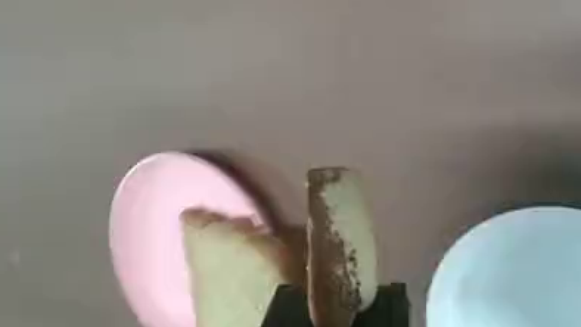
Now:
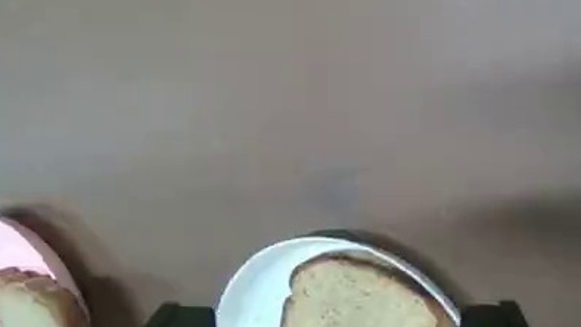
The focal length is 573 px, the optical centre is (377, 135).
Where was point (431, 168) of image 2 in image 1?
out of view
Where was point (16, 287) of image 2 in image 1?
[221, 229]
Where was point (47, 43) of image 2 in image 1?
out of view
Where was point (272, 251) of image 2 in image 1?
[505, 217]
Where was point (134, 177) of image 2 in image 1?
[347, 133]
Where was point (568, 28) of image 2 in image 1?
out of view
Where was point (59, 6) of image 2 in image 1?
out of view
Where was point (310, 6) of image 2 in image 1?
out of view
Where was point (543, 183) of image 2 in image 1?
out of view
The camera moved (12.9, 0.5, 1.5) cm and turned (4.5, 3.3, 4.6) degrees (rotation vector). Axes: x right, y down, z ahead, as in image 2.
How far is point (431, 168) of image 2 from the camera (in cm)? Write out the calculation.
Same point in image 1: out of view, so can't triangulate
Depth ≈ 31.4 cm
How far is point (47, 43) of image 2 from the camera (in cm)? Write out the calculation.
Same point in image 1: out of view, so can't triangulate
Depth ≈ 42.3 cm
